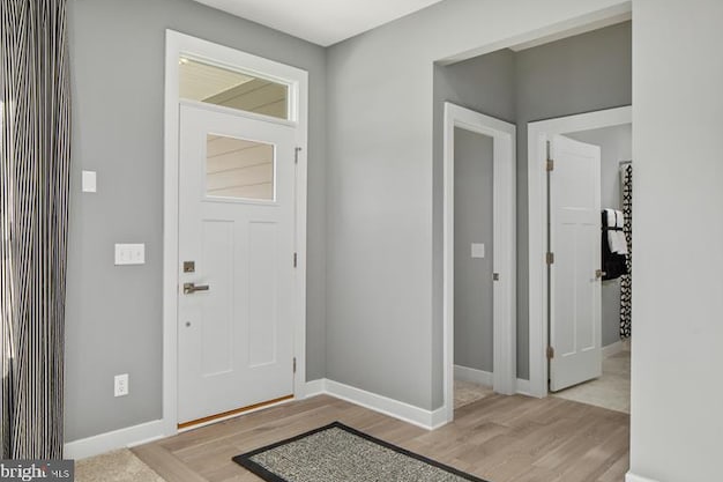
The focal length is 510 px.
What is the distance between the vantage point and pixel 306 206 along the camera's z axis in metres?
3.92

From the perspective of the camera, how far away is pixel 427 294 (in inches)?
133

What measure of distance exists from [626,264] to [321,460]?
178 inches

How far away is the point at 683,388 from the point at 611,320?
11.6ft

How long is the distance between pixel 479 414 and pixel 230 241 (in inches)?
83.1

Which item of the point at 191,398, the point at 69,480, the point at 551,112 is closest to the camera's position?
the point at 69,480

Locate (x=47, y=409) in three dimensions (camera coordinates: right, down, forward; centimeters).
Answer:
(-158, 85, 259)

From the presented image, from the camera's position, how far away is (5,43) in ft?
8.18

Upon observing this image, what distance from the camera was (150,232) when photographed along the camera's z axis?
3.09 meters

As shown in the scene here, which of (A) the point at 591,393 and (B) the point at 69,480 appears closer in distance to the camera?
(B) the point at 69,480

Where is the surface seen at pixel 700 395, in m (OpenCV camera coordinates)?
(1.51, 0.69, 2.27)

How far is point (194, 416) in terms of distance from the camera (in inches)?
130

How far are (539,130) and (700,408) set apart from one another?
2.35 m

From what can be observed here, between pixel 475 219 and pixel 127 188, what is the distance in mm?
2705

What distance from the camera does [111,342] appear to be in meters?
2.93

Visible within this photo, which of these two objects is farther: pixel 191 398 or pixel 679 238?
pixel 191 398

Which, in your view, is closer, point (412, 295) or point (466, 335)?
point (412, 295)

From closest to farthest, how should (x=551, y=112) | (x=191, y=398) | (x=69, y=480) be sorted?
(x=69, y=480), (x=191, y=398), (x=551, y=112)

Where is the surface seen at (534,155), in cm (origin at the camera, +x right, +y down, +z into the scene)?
(135, -67, 399)

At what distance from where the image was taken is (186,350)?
3.25 metres

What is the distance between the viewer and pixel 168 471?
2.69m

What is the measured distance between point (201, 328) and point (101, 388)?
0.66 m

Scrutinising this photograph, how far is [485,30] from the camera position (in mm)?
3081
